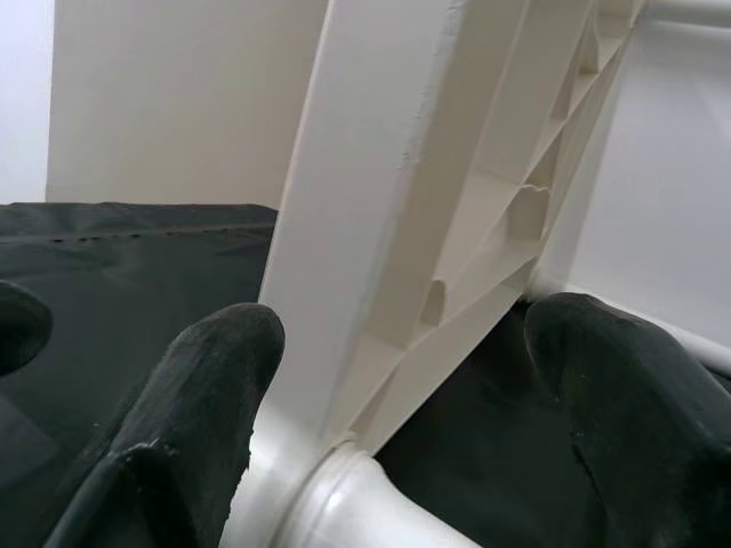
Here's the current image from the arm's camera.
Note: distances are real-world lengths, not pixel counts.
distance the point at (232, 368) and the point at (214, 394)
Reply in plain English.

Taking depth into account, the point at (232, 368) and the point at (214, 394) are 8 mm apart.

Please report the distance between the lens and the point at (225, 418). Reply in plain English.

Measured from the camera, the point at (225, 418) is 69 mm away.

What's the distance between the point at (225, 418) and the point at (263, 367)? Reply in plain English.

Taking depth into account, the point at (225, 418) and the point at (263, 367) are 19 mm apart.

